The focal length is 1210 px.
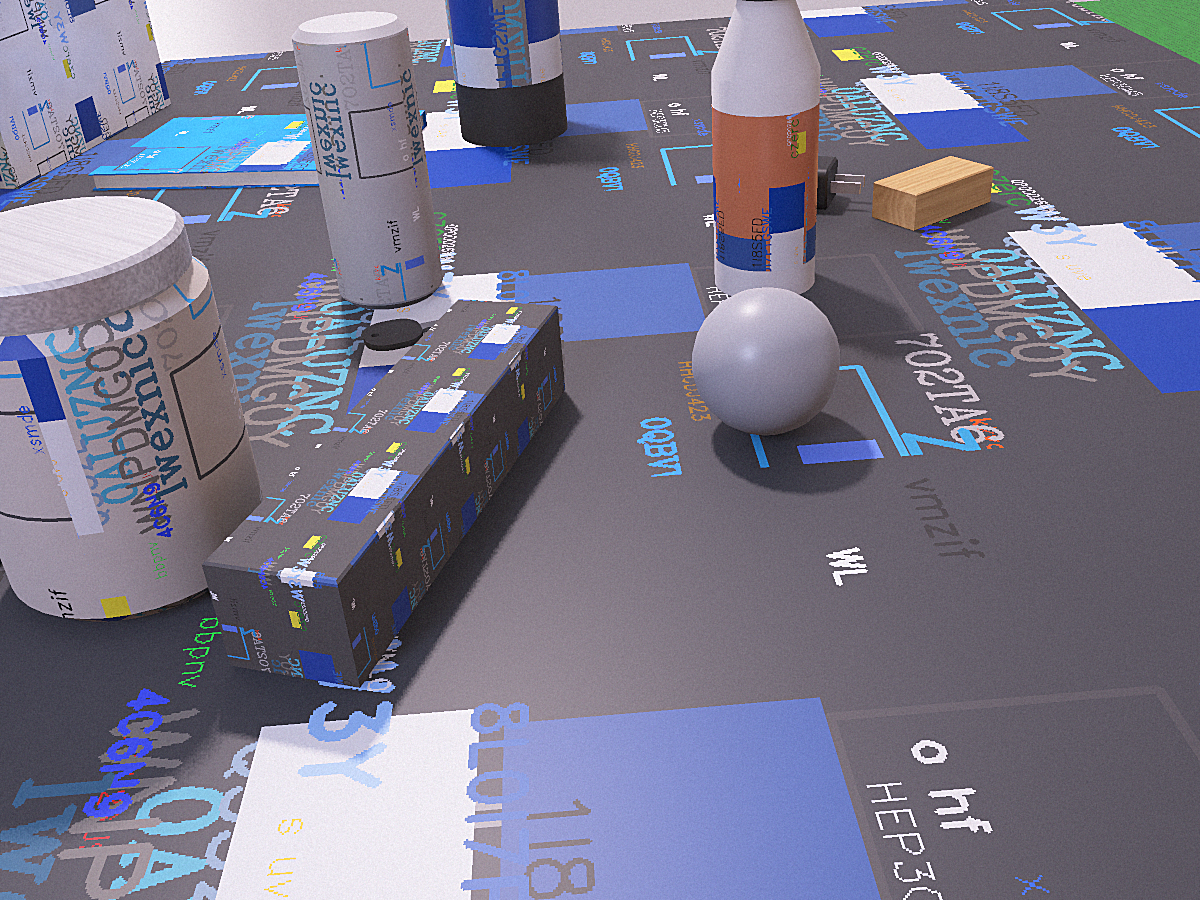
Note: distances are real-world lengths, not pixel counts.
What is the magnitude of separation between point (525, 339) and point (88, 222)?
6.38 inches

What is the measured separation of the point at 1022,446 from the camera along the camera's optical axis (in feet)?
1.49

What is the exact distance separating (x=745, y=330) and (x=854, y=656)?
13.5cm

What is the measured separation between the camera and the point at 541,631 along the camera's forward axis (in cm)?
37.8

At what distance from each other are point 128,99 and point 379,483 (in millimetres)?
686

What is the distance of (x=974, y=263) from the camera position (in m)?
0.60

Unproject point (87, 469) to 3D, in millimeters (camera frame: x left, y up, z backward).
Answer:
(154, -6, -362)

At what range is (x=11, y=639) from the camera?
1.287 feet

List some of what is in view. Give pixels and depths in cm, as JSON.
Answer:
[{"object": "book", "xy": [217, 155], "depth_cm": 81.7}, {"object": "jar", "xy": [113, 411], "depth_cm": 35.7}]

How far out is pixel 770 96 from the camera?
533 millimetres

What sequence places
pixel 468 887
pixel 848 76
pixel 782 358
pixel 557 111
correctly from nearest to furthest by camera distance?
pixel 468 887 < pixel 782 358 < pixel 557 111 < pixel 848 76

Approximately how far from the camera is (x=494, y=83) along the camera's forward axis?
808mm

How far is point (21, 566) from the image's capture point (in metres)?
0.39

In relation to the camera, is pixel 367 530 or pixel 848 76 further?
pixel 848 76

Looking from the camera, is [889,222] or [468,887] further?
[889,222]

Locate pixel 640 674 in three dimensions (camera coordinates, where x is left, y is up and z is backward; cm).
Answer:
(-1.2, -6.7, -35.8)

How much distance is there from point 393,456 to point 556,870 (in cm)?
15.4

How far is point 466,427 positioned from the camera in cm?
41.7
